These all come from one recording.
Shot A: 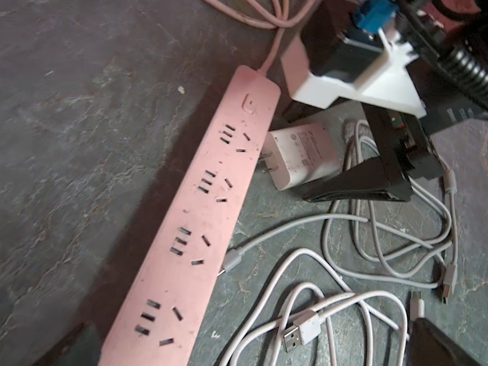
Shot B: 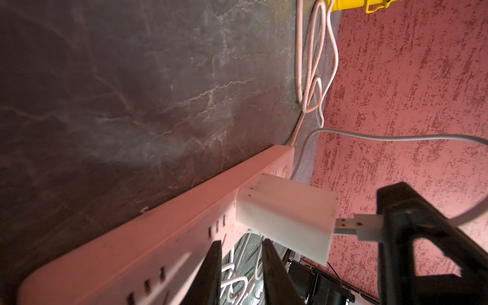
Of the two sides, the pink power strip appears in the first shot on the left.
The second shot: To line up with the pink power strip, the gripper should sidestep left.
